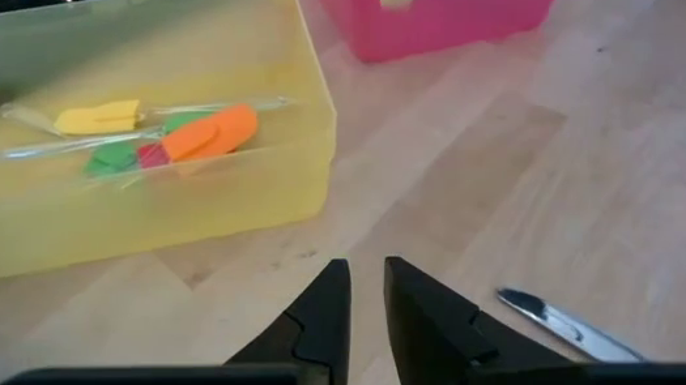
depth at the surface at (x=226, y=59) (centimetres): 34.1
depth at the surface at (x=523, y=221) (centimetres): 24.4
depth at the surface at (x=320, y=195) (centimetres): 23.6
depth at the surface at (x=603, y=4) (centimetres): 40.0
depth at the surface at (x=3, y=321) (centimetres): 20.9
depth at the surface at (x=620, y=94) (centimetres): 31.4
